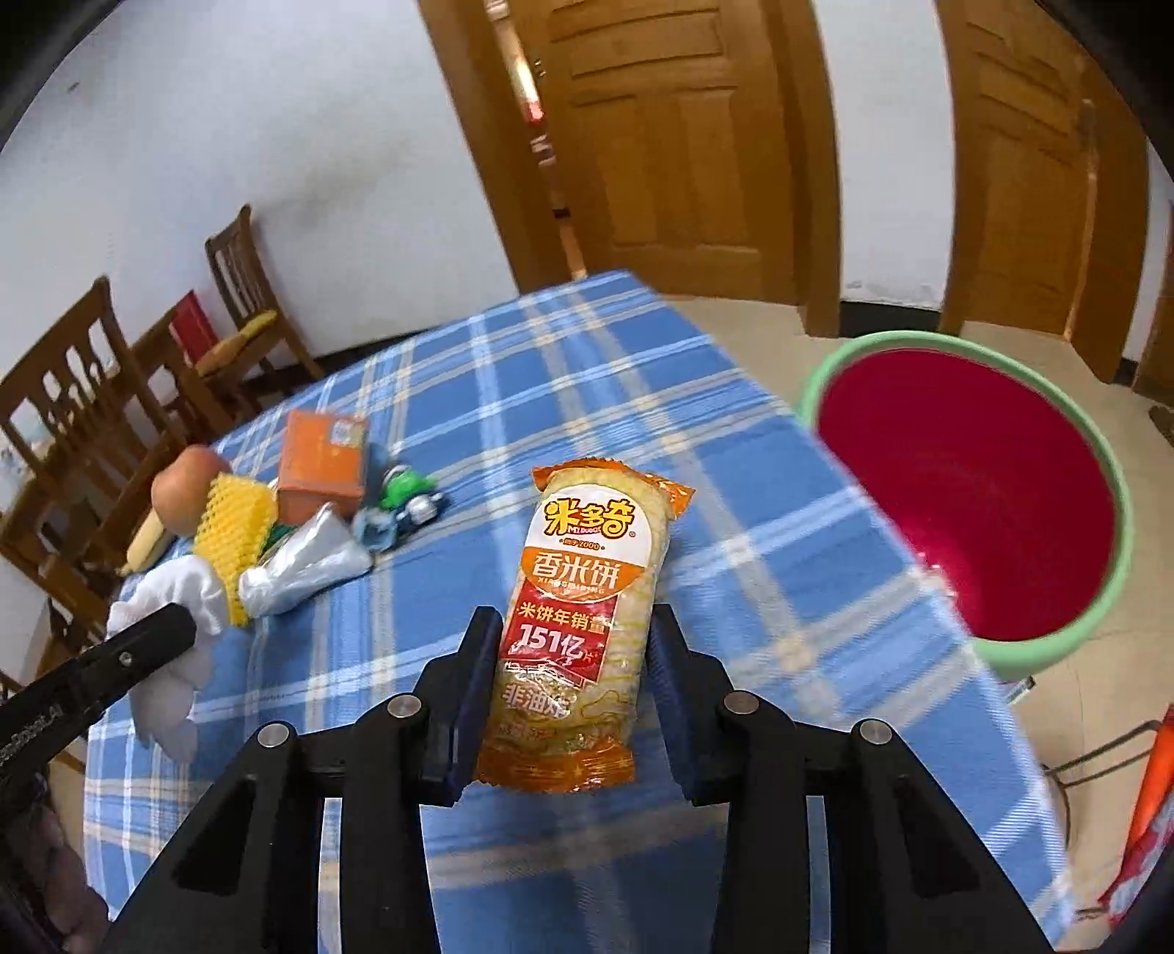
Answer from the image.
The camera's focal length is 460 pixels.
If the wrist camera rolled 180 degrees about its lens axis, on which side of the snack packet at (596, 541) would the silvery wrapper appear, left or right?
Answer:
right
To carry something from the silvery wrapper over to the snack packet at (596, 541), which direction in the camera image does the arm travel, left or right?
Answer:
right
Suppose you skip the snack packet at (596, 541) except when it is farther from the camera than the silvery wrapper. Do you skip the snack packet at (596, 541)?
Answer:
yes
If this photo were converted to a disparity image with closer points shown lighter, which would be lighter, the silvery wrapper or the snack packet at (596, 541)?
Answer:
the snack packet
